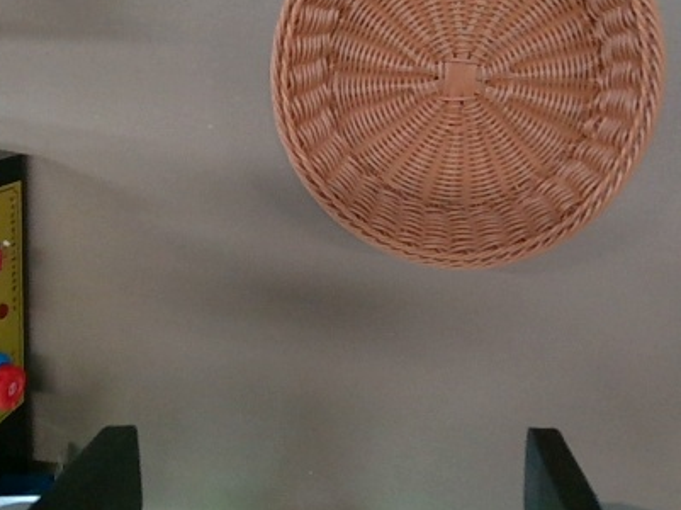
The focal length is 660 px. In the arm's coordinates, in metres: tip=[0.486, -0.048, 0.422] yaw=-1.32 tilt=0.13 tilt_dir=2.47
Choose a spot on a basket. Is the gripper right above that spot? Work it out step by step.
Basket: pixel (466, 65)
Spot straight below the gripper: (419, 170)
Gap right in the picture ≈ 0.038 m
Gap up in the picture ≈ 0.086 m
Picture right, in the arm's axes = (cos(yaw), sin(yaw)) = (cos(-1.32), sin(-1.32)) = (0.248, -0.969)
Picture up, in the arm's axes = (-sin(yaw), cos(yaw)) = (0.969, 0.248)
Move = gap right · picture right + gap up · picture up = 0.038 · (0.248, -0.969) + 0.086 · (0.969, 0.248) = (0.093, -0.015) m
Goal = tip + move = (0.486, -0.048) + (0.093, -0.015) = (0.579, -0.063) m
Distance to move = √(0.093² + (-0.015)²) = 0.094 m
Lined up (within 0.02 m)? 0.094 ≥ 0.02, so no
